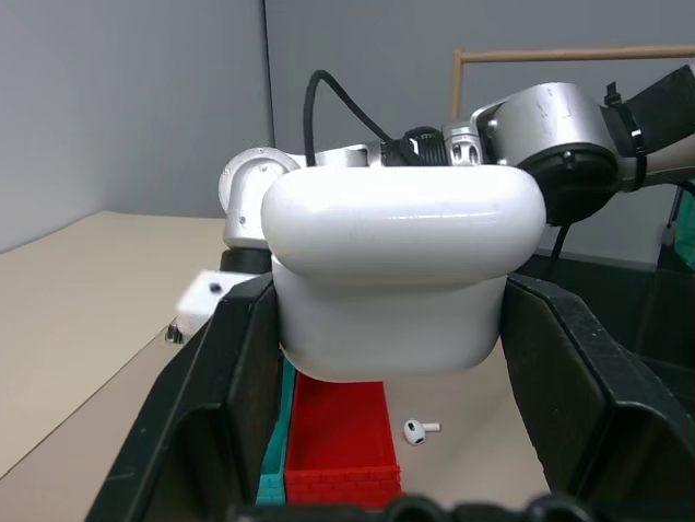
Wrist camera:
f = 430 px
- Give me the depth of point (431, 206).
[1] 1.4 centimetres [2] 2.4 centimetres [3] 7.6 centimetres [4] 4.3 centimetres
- [3] 7.6 centimetres
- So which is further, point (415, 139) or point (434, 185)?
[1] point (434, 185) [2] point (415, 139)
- [2] point (415, 139)
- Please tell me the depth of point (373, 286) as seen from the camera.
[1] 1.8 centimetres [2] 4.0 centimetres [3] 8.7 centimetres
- [3] 8.7 centimetres
